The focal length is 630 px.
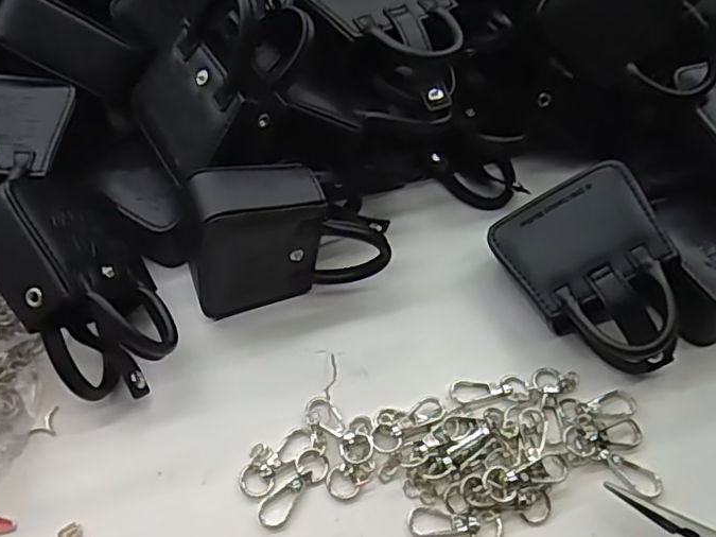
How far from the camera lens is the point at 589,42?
0.366 meters

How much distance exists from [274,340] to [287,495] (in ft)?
0.269

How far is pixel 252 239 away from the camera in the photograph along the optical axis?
29.9 centimetres

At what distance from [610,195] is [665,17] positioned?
10.3cm

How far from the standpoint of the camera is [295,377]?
317mm

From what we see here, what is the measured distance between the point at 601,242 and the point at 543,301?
0.131 feet

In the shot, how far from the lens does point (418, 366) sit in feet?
1.070

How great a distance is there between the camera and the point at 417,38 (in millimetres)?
328

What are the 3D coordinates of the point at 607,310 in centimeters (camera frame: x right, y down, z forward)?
(11.9, 2.0, 31.2)

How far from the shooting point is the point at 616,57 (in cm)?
36.2

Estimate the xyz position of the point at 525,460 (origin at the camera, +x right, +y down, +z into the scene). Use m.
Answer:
(0.076, 0.088, 0.295)

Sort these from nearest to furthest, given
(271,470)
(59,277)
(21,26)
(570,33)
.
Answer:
(59,277), (271,470), (21,26), (570,33)

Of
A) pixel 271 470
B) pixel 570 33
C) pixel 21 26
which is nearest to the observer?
pixel 271 470

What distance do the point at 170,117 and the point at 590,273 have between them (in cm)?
22.5

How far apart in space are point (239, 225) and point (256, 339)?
7.0 centimetres

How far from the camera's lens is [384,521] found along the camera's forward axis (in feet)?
0.914

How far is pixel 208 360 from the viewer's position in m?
0.318

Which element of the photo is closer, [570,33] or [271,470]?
[271,470]

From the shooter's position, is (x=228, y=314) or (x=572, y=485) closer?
(x=572, y=485)

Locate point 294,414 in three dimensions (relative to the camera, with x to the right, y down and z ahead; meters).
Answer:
(-0.031, 0.070, 0.304)

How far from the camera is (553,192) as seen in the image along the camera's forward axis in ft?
1.117

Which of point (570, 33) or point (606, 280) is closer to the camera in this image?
point (606, 280)

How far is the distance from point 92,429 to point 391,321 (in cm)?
16.1
